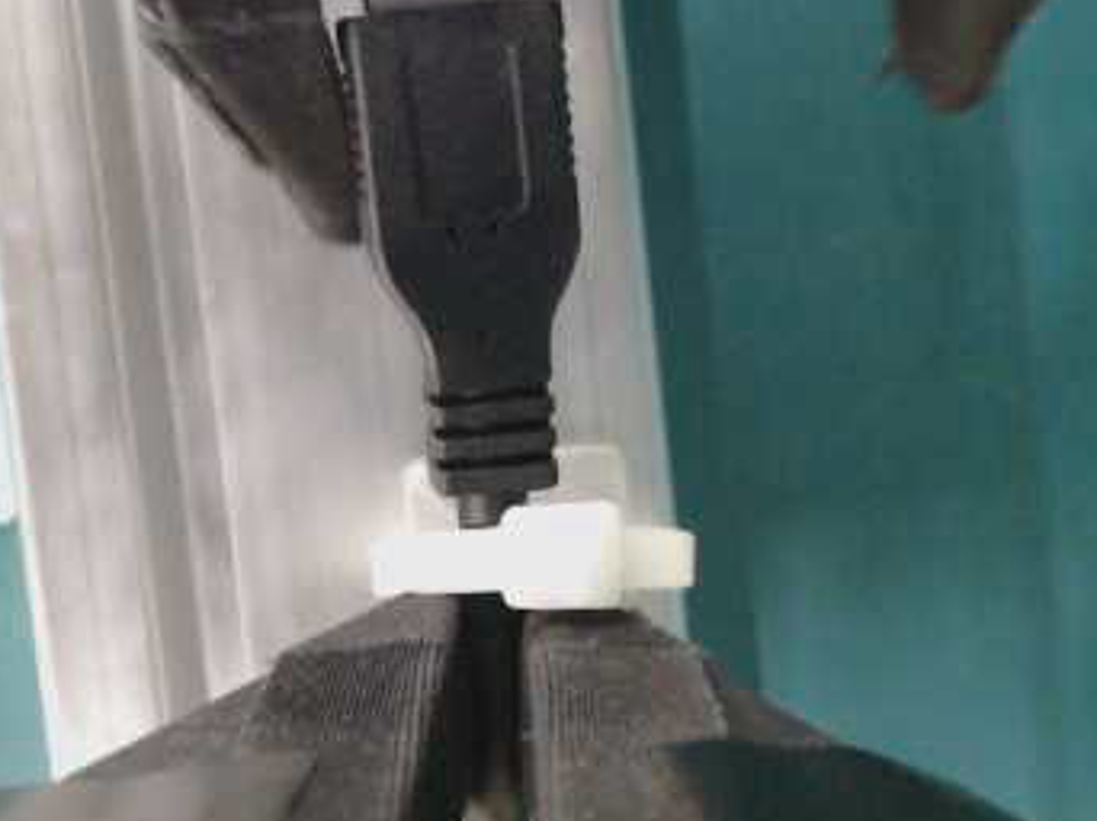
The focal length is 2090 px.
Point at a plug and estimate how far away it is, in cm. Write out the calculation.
Pixel: (460, 78)
Endpoints: (363, 184), (571, 161)
Size in pixels = sqrt((571 - 363)^2 + (184 - 161)^2) = 209 px
Actual size ≈ 1.5 cm
Distance from the camera = focal length * actual size / size in pixels = 2090 * 1.5 / 209 = 15.0 cm
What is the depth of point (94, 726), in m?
0.196
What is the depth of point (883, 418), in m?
0.224
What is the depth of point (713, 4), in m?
0.219
